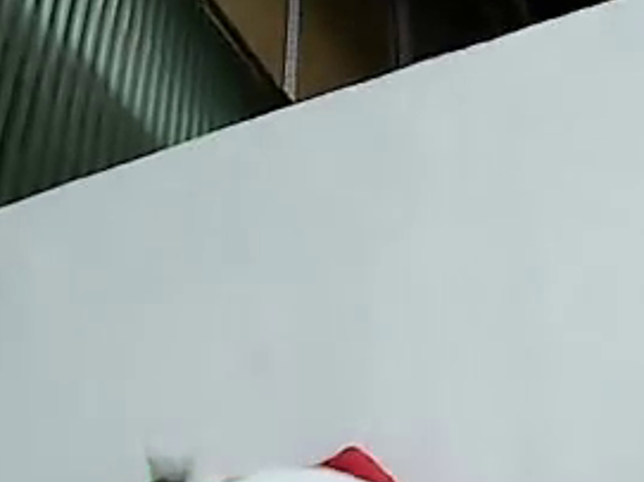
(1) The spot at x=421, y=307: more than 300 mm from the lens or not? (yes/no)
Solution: yes
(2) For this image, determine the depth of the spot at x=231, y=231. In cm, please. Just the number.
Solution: 53.6
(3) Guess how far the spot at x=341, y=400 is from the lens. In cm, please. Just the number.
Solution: 45.9
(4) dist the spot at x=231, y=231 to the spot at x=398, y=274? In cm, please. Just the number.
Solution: 9.6
